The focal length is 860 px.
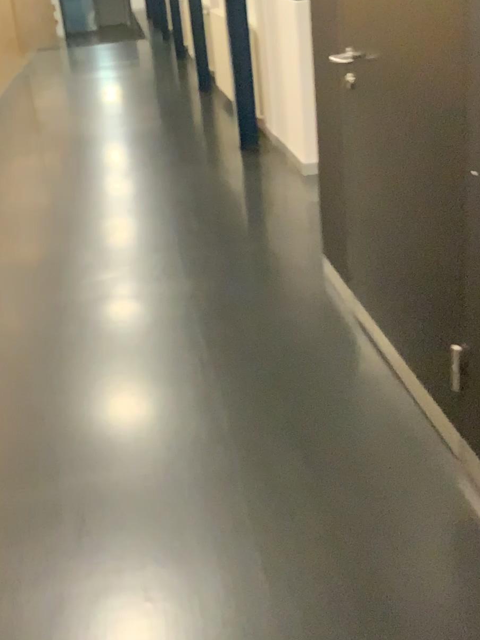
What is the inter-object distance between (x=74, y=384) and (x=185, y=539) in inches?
42.2

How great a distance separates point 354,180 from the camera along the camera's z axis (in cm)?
311

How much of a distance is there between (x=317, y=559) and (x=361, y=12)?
5.62 feet

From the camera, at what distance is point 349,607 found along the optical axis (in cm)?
196

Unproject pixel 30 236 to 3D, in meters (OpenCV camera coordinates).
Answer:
(-1.20, -0.48, 4.92)

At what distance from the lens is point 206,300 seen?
3.76m

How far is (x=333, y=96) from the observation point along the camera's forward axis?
126 inches

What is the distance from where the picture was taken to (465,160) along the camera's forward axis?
2.10 metres

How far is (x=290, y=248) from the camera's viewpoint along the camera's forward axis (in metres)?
4.27

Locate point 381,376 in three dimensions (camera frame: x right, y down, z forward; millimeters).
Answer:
(494, 195, 2987)

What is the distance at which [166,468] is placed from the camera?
2.57 metres

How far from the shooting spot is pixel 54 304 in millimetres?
3910

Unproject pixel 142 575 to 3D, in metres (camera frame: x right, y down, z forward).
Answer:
(-0.24, 0.63, 2.13)

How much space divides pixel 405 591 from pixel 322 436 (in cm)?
73

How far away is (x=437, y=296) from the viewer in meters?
2.46

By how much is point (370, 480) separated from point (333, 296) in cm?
138
